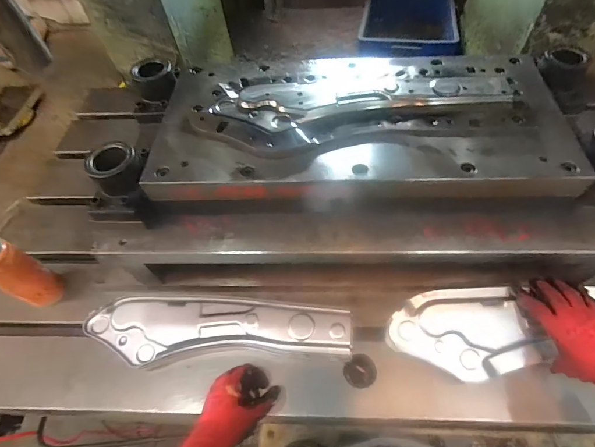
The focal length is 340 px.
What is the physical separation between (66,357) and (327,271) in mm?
840

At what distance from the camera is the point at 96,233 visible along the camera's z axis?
53.2cm

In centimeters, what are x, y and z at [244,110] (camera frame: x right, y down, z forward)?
(-8.2, -17.7, 54.2)

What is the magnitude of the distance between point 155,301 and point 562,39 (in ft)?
3.60

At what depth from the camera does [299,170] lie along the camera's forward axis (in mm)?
489

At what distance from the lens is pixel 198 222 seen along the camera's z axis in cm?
53.5

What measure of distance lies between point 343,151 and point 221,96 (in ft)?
0.76

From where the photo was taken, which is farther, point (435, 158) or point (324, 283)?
point (324, 283)

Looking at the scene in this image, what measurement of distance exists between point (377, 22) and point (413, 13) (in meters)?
0.14

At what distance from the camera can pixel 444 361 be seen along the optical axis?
1.630ft

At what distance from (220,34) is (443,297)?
3.959 ft

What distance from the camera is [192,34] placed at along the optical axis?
1.03 metres

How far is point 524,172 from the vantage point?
45.2 centimetres

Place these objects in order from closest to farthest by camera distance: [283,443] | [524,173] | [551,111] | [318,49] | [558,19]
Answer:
[524,173] < [551,111] < [283,443] < [558,19] < [318,49]

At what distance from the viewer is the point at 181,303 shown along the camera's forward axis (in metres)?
0.59

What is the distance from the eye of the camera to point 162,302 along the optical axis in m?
0.58

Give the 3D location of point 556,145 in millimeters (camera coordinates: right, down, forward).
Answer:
(368, -110, 474)

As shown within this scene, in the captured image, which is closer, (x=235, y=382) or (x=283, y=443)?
(x=235, y=382)

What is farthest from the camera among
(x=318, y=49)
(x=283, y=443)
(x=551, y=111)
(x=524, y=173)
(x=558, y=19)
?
(x=318, y=49)

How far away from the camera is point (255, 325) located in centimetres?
56.3

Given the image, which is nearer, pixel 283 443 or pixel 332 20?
pixel 283 443

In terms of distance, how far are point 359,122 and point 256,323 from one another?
362 millimetres

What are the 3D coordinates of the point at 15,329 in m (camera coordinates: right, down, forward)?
(-0.546, 0.206, 0.672)
